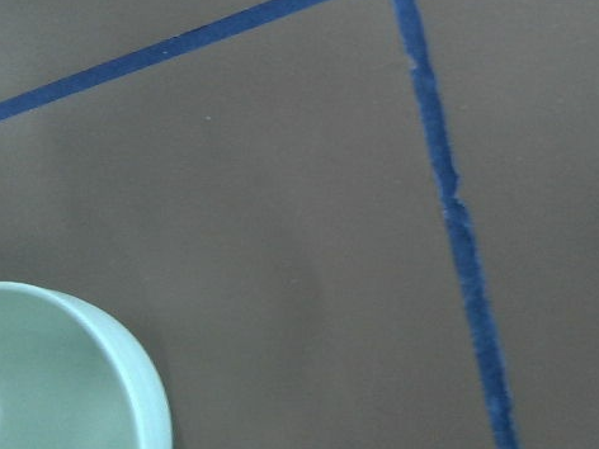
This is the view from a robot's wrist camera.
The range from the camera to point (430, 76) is 0.242 m.
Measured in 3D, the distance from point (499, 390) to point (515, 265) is 0.048 m.
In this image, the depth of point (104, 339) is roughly 0.224 m.
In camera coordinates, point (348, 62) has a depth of 0.254 m.
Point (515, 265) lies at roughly 0.228 m from the camera.
